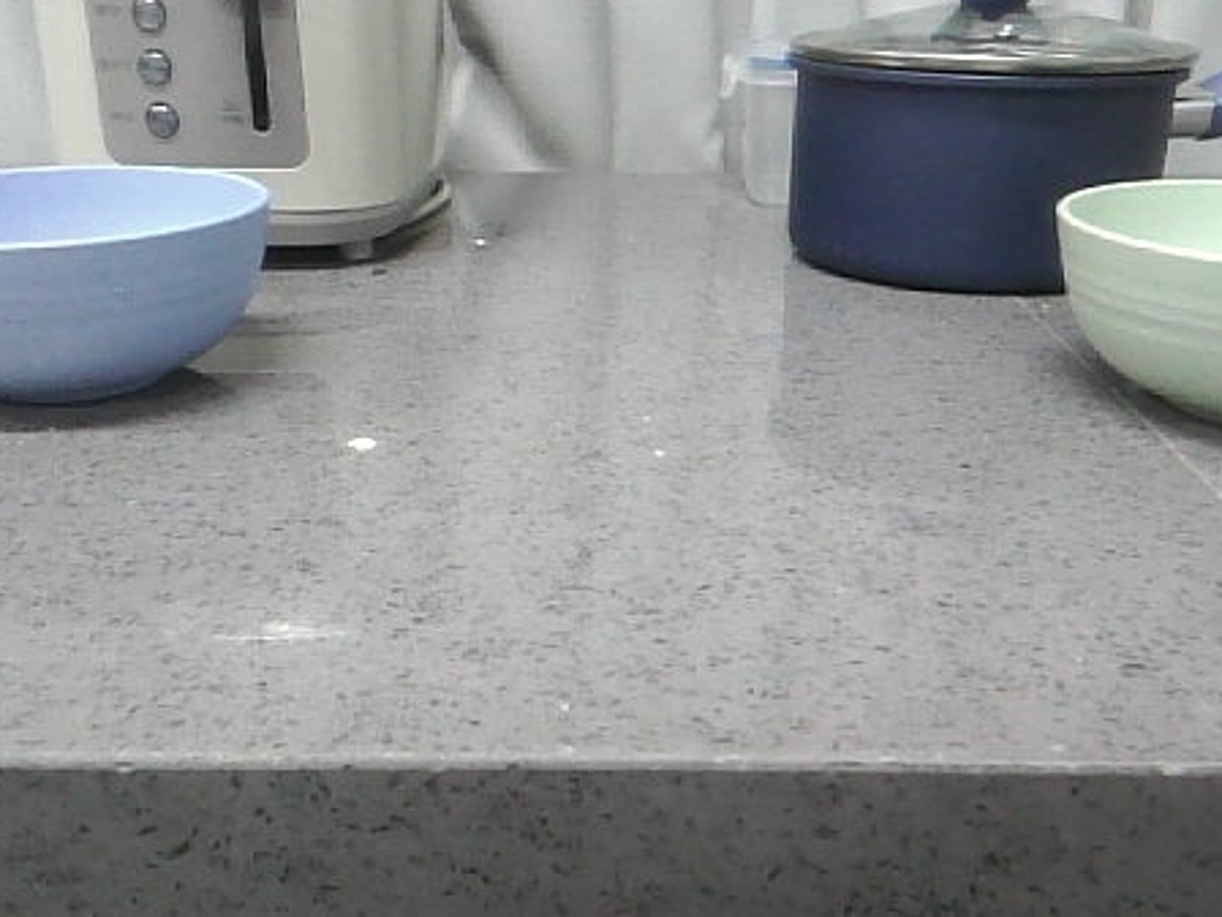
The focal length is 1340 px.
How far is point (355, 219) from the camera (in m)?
0.578
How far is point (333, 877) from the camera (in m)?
0.253
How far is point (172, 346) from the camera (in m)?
0.407
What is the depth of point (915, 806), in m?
0.247
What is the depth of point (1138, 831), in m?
0.249
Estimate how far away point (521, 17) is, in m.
0.830
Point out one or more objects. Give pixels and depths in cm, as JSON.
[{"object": "blue bowl", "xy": [34, 284], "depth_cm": 37.1}, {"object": "white curtain", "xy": [583, 31], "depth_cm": 83.7}, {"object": "cream toaster", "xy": [287, 47], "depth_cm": 54.3}, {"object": "dark blue saucepan", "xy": [913, 180], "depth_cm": 53.3}]
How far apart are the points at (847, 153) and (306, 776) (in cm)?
39.3
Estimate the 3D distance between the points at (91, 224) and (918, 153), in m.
0.315
